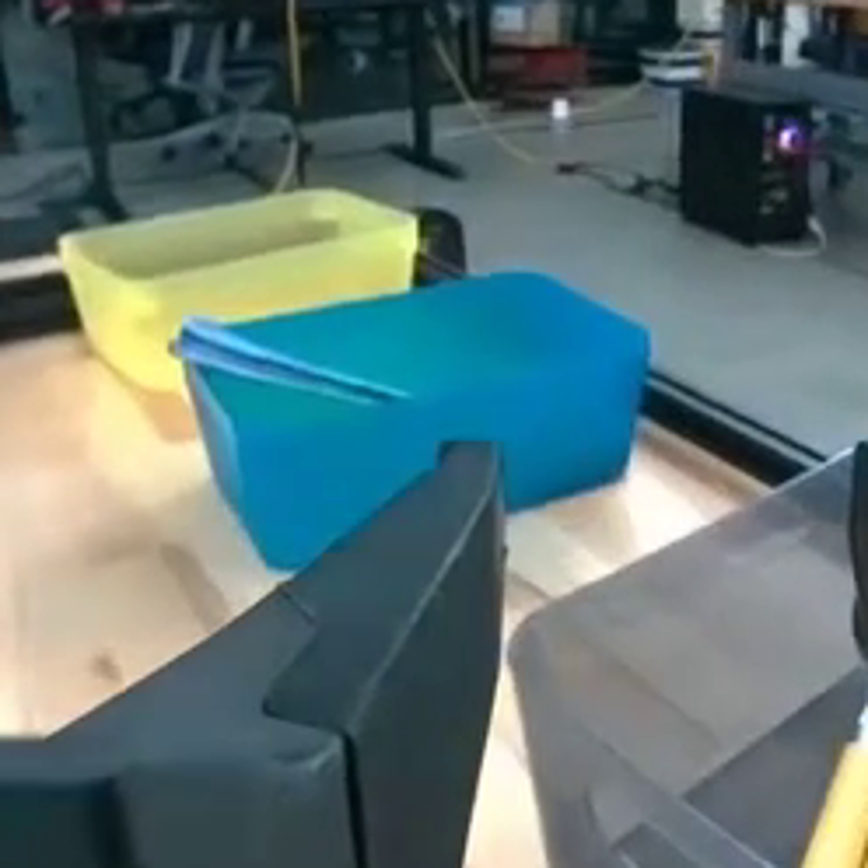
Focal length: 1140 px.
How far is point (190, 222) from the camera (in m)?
0.728
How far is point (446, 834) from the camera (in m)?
0.078
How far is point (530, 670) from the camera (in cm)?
26.0
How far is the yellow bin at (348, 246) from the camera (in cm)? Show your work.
Real span ≈ 19.1 cm
Edge pixels: (83, 319), (413, 258)
Apparent span = √((413 − 83)² + (319 − 258)²) = 336 px
Distance = focal length × real span ÷ apparent span = 1140 × 19.1 ÷ 336 = 64.8 cm
